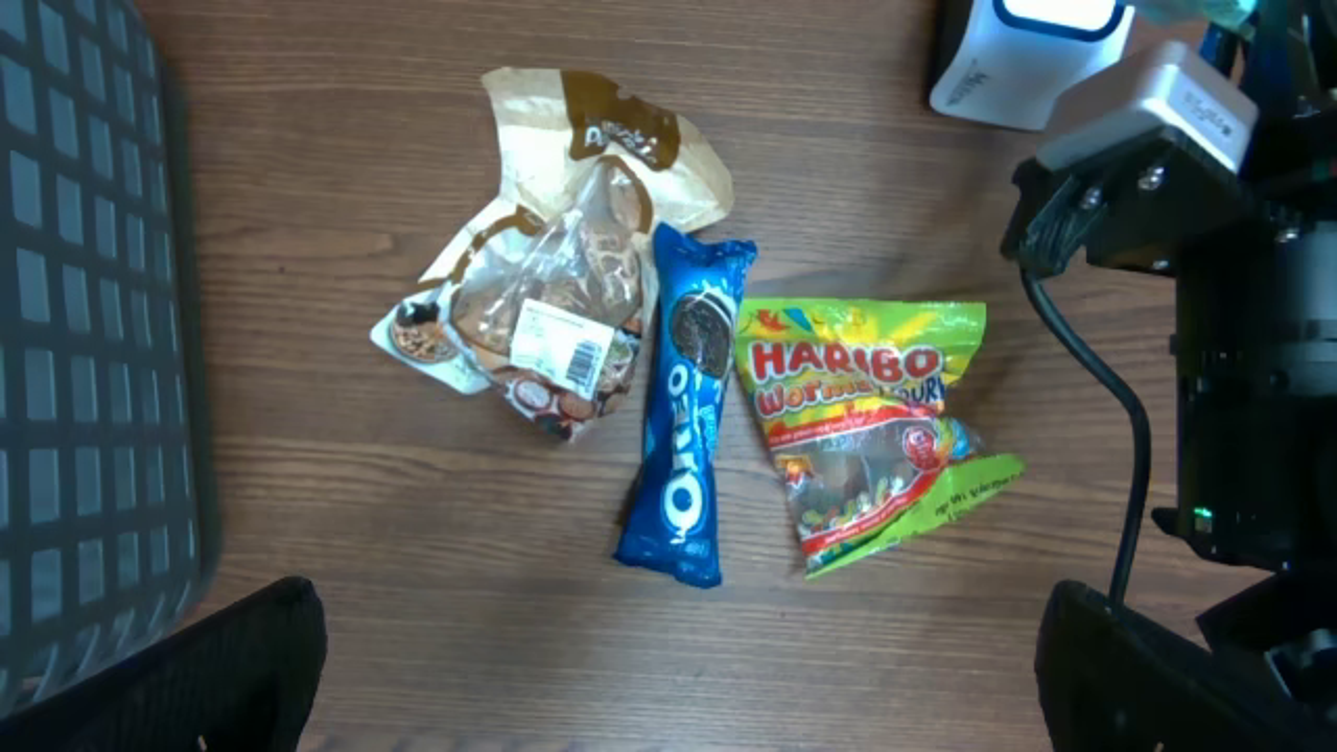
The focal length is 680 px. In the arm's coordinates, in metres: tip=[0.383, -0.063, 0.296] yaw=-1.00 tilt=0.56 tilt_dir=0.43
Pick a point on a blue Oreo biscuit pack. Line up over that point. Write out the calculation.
Blue Oreo biscuit pack: at (665, 544)
Going straight down, the gripper lands at: (622, 485)
Offset right in the image ~ 0.023 m
Offset up in the image ~ -0.028 m
Image right, in the arm's axes = (cos(yaw), sin(yaw)) = (cos(-1.00), sin(-1.00)) = (0.540, -0.841)
Image up, in the arm's axes = (-sin(yaw), cos(yaw)) = (0.841, 0.540)
Move = offset right * image right + offset up * image up = 0.023 * (0.540, -0.841) + (-0.028) * (0.841, 0.540) = (-0.011, -0.034) m
New position = tip + move = (0.383, -0.063) + (-0.011, -0.034) = (0.372, -0.097) m
Length of the move = sqrt((-0.011)**2 + (-0.034)**2) = 0.036 m
Lined up before the move (within 0.02 m)? 0.036 >= 0.02, so no
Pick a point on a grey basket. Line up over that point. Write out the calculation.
Grey basket: at (109, 546)
Going straight down, the gripper lands at: (622, 485)
Offset right in the image ~ -0.210 m
Offset up in the image ~ -0.020 m
Image right, in the arm's axes = (cos(yaw), sin(yaw)) = (cos(-1.00), sin(-1.00)) = (0.540, -0.841)
Image up, in the arm's axes = (-sin(yaw), cos(yaw)) = (0.841, 0.540)
Move = offset right * image right + offset up * image up = -0.210 * (0.540, -0.841) + (-0.020) * (0.841, 0.540) = (-0.130, 0.166) m
New position = tip + move = (0.383, -0.063) + (-0.130, 0.166) = (0.253, 0.103) m
Length of the move = sqrt((-0.130)**2 + 0.166**2) = 0.211 m
Lined up before the move (within 0.02 m)? 0.211 >= 0.02, so no
